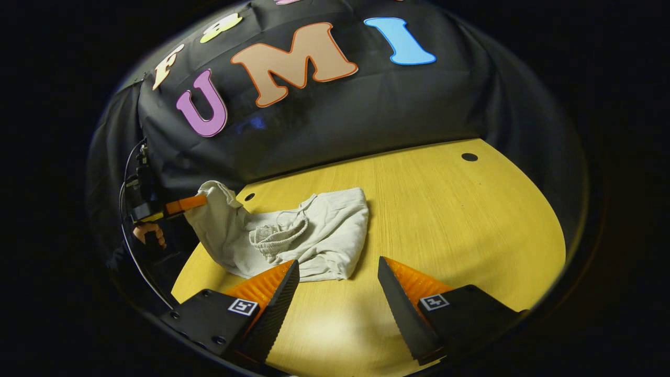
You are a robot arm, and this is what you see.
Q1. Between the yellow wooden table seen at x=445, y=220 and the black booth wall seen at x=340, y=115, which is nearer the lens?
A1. The yellow wooden table.

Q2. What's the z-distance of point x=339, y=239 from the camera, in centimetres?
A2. 28.0 cm.

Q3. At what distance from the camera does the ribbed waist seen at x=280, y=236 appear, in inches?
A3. 12.2 in.

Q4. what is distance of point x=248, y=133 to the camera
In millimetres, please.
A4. 516 mm.

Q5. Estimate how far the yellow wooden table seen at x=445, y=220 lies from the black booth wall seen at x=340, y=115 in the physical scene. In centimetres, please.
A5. 44.4 cm.

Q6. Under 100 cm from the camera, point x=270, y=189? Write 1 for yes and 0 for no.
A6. 1

